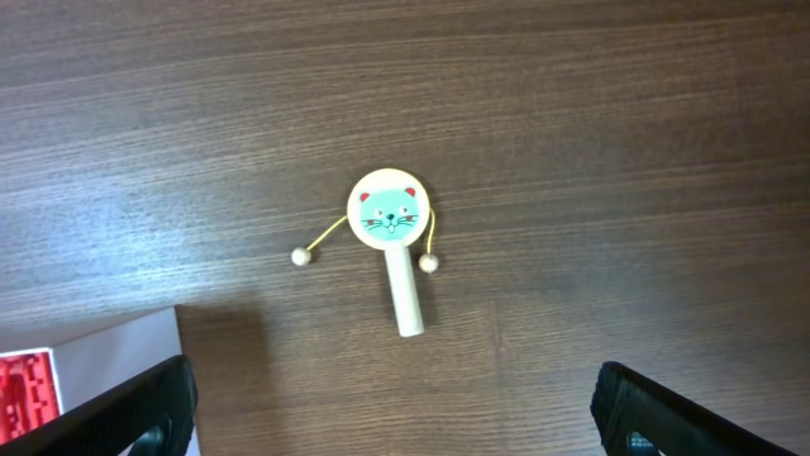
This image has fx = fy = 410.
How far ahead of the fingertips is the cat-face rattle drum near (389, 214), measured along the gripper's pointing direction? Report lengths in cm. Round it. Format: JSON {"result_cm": 16}
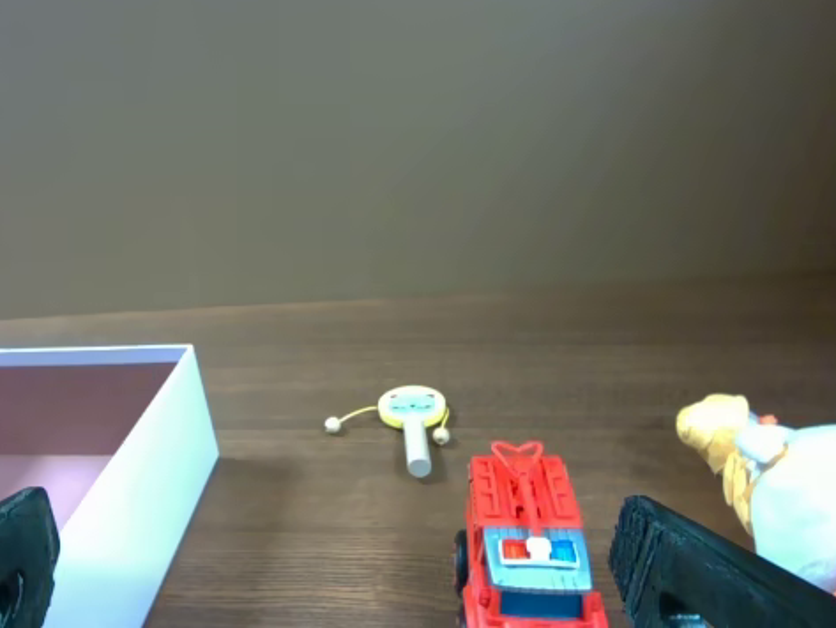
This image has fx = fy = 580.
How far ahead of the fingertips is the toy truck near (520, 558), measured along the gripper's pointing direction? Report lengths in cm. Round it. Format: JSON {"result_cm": 9}
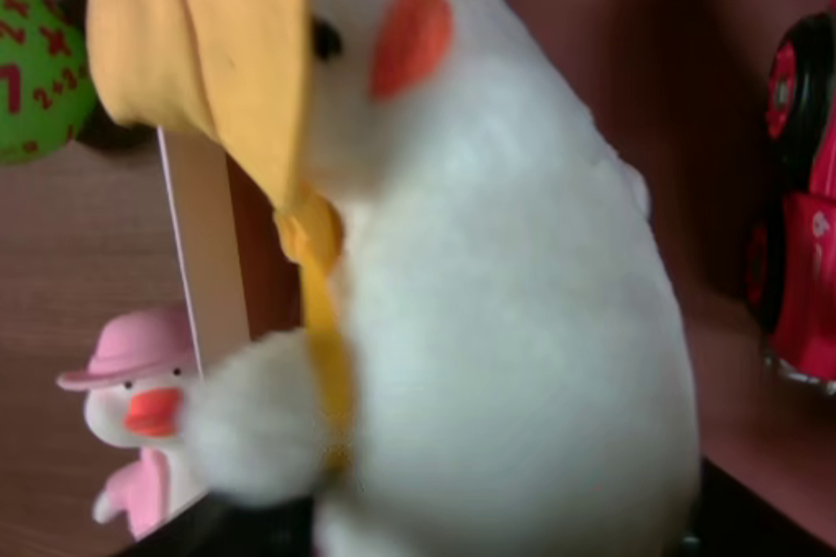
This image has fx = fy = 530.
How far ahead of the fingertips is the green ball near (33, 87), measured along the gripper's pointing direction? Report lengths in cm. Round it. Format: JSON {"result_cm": 10}
